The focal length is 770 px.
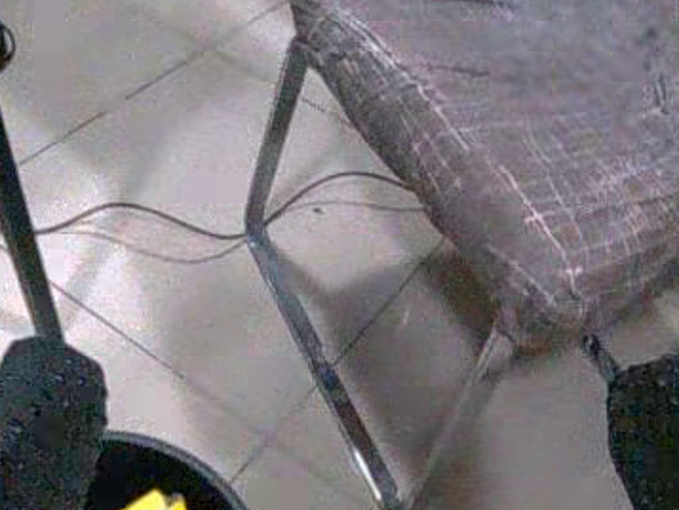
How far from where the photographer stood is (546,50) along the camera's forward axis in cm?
74.5

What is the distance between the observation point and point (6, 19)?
53.64 inches

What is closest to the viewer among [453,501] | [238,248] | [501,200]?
[501,200]

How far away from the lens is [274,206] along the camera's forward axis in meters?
1.161

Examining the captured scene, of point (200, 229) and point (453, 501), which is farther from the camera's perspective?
point (200, 229)

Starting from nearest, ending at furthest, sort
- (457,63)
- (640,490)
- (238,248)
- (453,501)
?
(640,490), (457,63), (453,501), (238,248)

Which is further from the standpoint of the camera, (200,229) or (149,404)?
(200,229)

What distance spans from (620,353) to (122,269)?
701 millimetres

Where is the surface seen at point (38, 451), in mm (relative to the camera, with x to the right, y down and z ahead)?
(-32, 21, 79)

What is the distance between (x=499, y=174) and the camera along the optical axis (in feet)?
1.978

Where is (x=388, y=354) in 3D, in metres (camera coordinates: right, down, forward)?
(0.066, 0.133, 1.013)

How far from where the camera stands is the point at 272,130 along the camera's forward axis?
3.081 ft

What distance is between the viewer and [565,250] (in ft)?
1.848

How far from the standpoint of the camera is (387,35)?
722 millimetres

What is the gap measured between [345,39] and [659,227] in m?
0.328

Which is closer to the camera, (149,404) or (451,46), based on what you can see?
(451,46)

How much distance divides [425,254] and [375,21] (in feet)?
1.555

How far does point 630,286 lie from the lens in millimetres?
582

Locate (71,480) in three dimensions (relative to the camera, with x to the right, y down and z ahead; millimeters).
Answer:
(-32, 27, 89)

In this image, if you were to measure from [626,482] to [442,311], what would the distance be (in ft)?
3.233

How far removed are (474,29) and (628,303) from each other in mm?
312

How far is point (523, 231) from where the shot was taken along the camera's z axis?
0.569 meters

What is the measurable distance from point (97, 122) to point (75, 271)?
307mm
